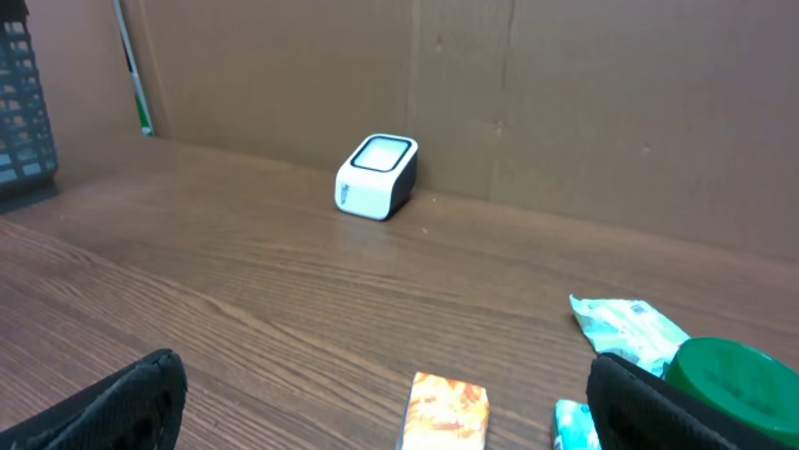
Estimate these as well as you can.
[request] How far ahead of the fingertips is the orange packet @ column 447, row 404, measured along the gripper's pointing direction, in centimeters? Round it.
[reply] 12 centimeters.
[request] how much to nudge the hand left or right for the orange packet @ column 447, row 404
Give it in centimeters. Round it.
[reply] Right by 3 centimeters.
